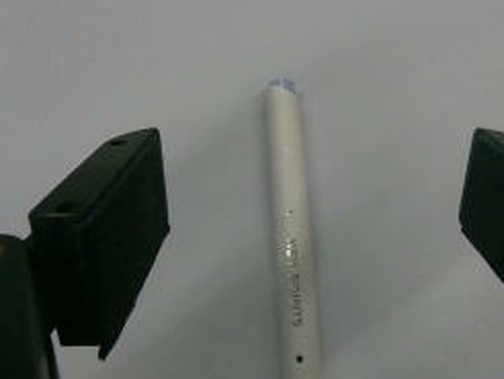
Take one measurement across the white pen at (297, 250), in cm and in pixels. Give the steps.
Actual span ≈ 1.2 cm
Endpoints: (275, 252), (310, 250)
Span in the image = sqrt((310 - 275)^2 + (252 - 250)^2) = 35 px
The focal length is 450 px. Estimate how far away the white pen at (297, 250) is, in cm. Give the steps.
Depth = focal length * actual span / span in the image = 450 * 1.2 / 35 = 15.4 cm
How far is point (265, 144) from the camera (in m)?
0.18
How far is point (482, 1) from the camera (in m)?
0.19
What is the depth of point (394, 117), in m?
0.18
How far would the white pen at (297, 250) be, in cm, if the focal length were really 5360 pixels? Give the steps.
Depth = focal length * actual span / span in the image = 5360 * 1.2 / 35 = 183.8 cm
